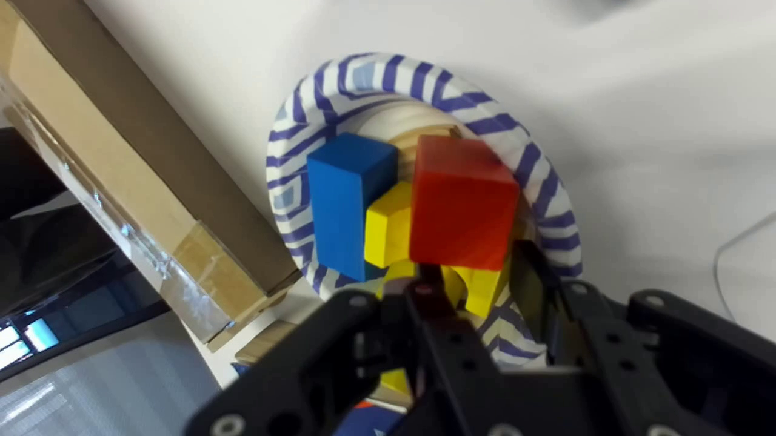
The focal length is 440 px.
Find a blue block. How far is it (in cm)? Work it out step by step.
Position in the image: (339, 212)
Opposite edges: (331, 269), (359, 136)
Size in pixels = √((359 - 331)² + (269 - 136)²) = 136 px
Actual size ≈ 6.3 cm
Distance from the camera = focal length × actual size / size in pixels = 440 × 6.3 / 136 = 20.4 cm
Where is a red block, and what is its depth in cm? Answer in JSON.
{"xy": [464, 208], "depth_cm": 14.2}
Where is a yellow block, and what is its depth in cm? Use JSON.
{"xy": [485, 293], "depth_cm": 16.5}
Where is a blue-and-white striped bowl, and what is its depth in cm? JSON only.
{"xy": [285, 176], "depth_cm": 20.2}
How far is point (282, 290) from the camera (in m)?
0.258
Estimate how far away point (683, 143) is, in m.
0.146
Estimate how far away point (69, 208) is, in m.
1.040
